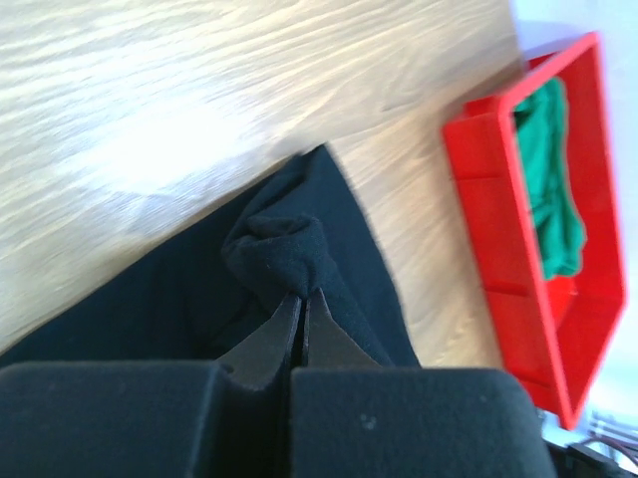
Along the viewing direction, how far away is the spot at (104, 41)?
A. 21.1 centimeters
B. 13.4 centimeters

A

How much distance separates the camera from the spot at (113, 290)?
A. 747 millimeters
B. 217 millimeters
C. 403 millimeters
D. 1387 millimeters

B

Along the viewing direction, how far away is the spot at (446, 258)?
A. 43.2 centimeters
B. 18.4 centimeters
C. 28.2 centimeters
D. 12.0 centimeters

A

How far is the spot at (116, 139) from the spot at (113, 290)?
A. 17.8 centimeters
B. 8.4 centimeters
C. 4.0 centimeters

B

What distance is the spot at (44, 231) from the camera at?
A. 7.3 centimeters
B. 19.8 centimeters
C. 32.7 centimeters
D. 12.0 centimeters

B

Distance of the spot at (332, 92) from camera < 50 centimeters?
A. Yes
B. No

A

